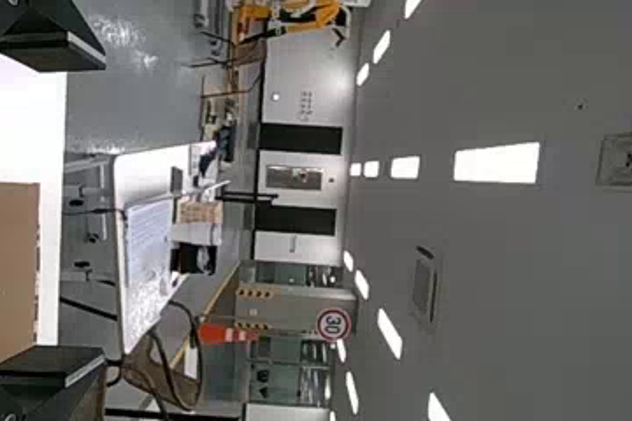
I'm about to grab the round sign near x=336, y=323. How wide is it?
approx. 1.4 ft

